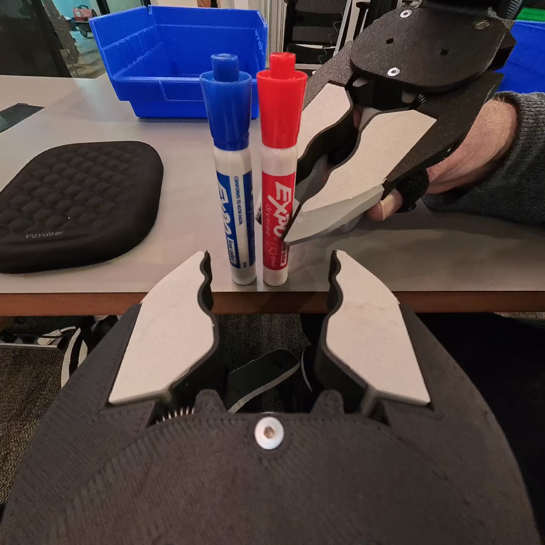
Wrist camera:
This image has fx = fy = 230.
(1) So how far away from us is the surface at (178, 230) in this picture?
(a) 20.2 cm
(b) 42.4 cm
(c) 89.0 cm
(d) 186.8 cm
Solution: a
(2) Is the gap between the camera and the surface at (37, 371) smaller than 40 cm?
(a) No
(b) Yes
Solution: a
(3) What is the distance between the surface at (37, 371) and the surface at (311, 219), measured point to point?
(a) 685.0 cm
(b) 373.7 cm
(c) 203.9 cm
(d) 111.2 cm
Solution: d
(4) Farther one, the surface at (51, 8) or the surface at (466, 57)?
(a) the surface at (51, 8)
(b) the surface at (466, 57)
Solution: a
(5) How much distance separates the camera from the surface at (330, 141)?
(a) 4.5 cm
(b) 14.0 cm
(c) 7.9 cm
(d) 2.5 cm
Solution: b
